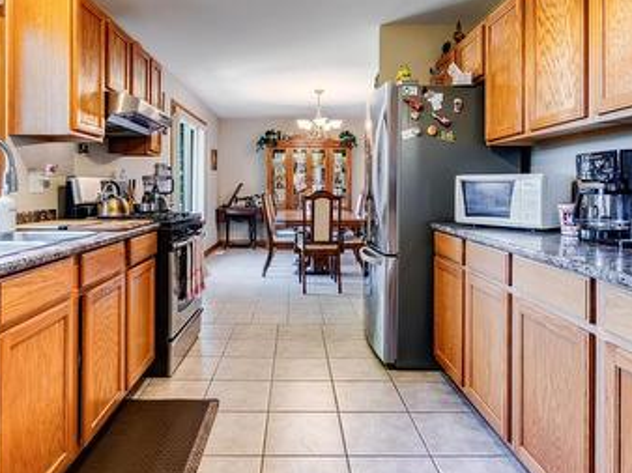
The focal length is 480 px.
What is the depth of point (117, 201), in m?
3.139
